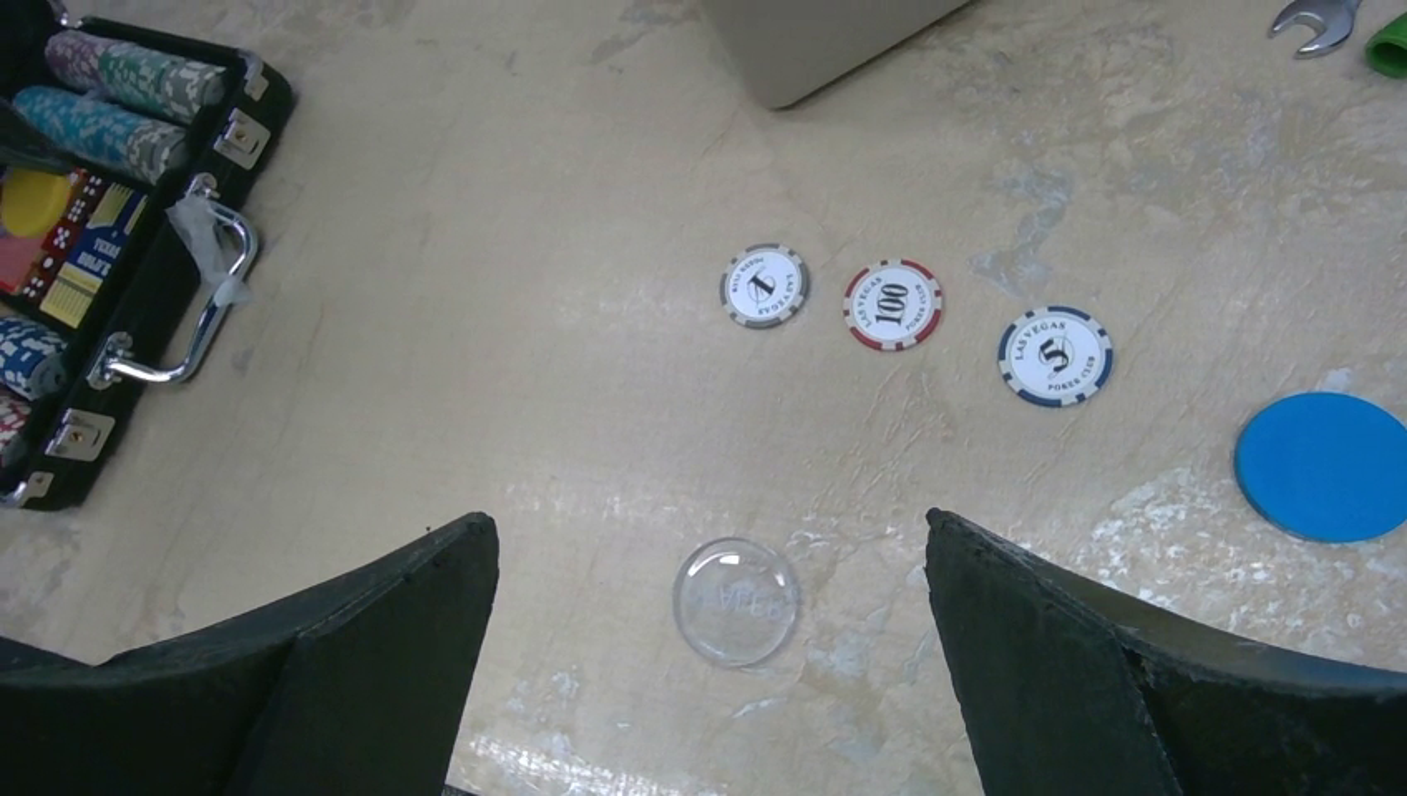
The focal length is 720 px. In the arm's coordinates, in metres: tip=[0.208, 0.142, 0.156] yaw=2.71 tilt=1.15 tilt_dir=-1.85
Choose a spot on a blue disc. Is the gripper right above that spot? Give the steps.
Blue disc: at (1321, 448)
Spot straight below the gripper: (838, 585)
Error right in the picture ~ 0.164 m
Error up in the picture ~ 0.038 m
Picture right, in the arm's axes = (cos(yaw), sin(yaw)) = (cos(2.71), sin(2.71)) = (-0.908, 0.418)
Picture up, in the arm's axes = (-sin(yaw), cos(yaw)) = (-0.418, -0.908)
Move = error right * picture right + error up * picture up = 0.164 * (-0.908, 0.418) + 0.038 * (-0.418, -0.908) = (-0.165, 0.034) m
Target = tip + move = (0.208, 0.142) + (-0.165, 0.034) = (0.043, 0.176) m
Length of the move = sqrt((-0.165)**2 + 0.034**2) = 0.168 m
Lined up (within 0.02 m)? 0.168 >= 0.02, so no
